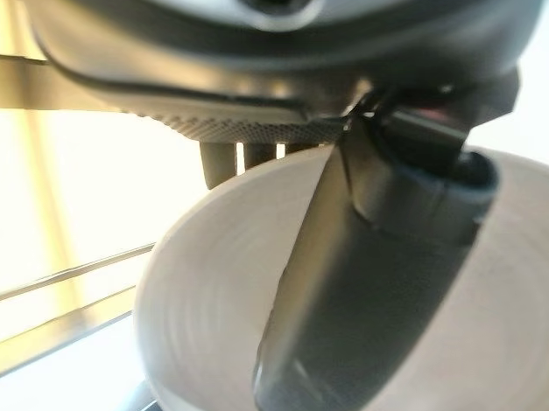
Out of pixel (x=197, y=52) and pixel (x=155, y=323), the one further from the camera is pixel (x=155, y=323).
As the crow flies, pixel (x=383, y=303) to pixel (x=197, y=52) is 69 mm.
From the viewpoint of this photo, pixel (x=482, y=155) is 60 mm away.
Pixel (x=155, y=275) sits 114 mm from the camera.
